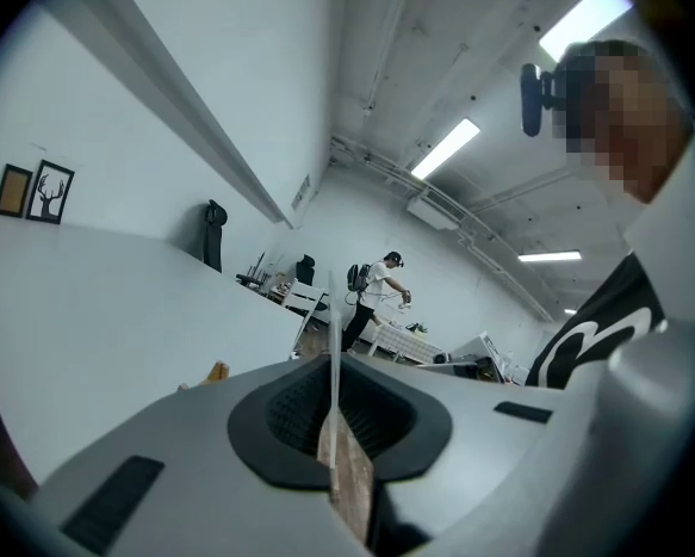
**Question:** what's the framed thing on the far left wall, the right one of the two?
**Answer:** It's a framed picture of a black antlered deer head on a white background.

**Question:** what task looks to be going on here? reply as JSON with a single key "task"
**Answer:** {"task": "holding a thin, flat item upright in the gripper"}

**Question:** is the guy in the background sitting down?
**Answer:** No, he's standing.

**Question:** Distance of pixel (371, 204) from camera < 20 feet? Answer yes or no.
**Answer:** Yes.

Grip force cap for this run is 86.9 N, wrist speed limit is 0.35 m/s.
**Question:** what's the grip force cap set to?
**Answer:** 86.9 N

